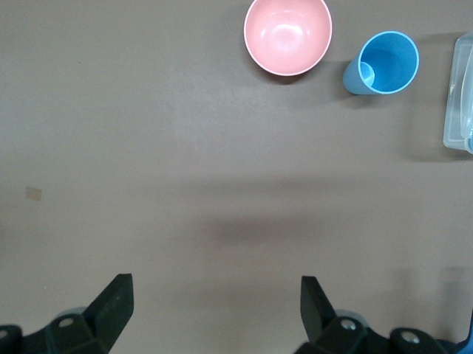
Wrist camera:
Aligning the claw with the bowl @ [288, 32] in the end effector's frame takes 0.097 m to the right and 0.263 m up.
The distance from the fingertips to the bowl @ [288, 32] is 0.440 m.
